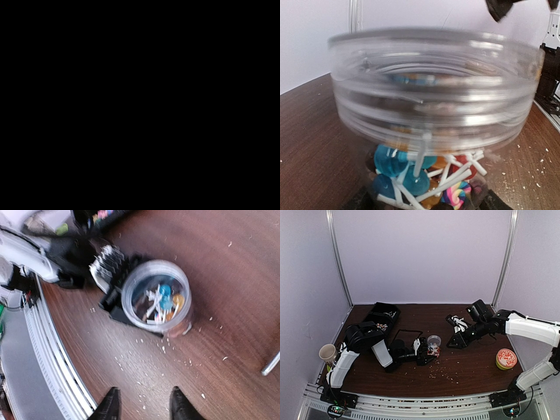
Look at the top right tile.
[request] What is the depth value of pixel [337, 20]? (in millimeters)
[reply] 482 mm.
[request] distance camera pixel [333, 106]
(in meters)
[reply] 0.247 m.
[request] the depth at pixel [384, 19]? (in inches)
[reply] 22.0 in.
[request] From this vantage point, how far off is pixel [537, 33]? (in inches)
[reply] 16.2 in.
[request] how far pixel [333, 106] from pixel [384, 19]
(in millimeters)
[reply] 503 mm.
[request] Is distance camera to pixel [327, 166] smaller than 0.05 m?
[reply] No.
